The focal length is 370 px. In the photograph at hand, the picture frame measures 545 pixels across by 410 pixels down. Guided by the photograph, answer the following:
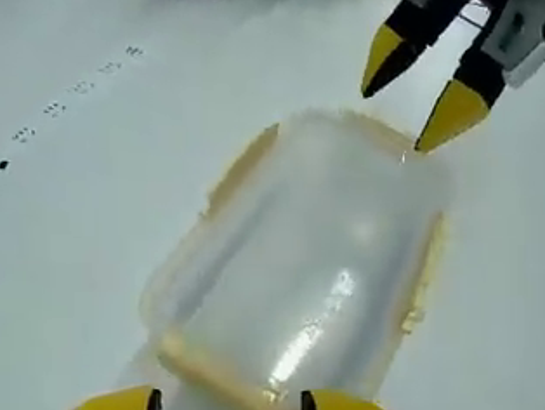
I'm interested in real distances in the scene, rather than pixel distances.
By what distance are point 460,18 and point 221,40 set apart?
19.98 inches

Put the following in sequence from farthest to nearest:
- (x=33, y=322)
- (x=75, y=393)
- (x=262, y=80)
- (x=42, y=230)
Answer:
1. (x=262, y=80)
2. (x=42, y=230)
3. (x=33, y=322)
4. (x=75, y=393)

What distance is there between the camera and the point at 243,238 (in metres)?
0.251

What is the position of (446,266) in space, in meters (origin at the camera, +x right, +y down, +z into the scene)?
(0.133, 0.044, 0.254)

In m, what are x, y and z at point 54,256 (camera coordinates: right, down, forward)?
(-0.153, 0.035, 0.226)

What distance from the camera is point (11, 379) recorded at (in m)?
0.168

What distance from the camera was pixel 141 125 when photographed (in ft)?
1.023

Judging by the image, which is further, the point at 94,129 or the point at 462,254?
the point at 94,129

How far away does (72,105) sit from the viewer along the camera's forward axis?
32.7 cm

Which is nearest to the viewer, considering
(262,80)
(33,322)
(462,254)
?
(33,322)

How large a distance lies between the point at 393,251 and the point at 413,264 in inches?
0.74

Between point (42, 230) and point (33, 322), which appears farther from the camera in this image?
point (42, 230)

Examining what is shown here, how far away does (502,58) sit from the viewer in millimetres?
155

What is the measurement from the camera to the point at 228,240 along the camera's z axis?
0.249m

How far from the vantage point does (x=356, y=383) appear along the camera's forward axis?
0.198 meters

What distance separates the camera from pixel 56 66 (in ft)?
1.219

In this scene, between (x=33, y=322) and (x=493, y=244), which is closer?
(x=33, y=322)

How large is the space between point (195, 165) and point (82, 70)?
0.216 metres

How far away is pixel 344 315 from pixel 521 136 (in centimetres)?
34.3

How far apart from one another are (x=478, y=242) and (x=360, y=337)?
139 mm

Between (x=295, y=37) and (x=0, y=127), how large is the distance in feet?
1.201

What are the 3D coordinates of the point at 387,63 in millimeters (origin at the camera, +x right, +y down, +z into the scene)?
(74, -89, 213)

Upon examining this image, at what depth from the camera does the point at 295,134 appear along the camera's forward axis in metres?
0.320
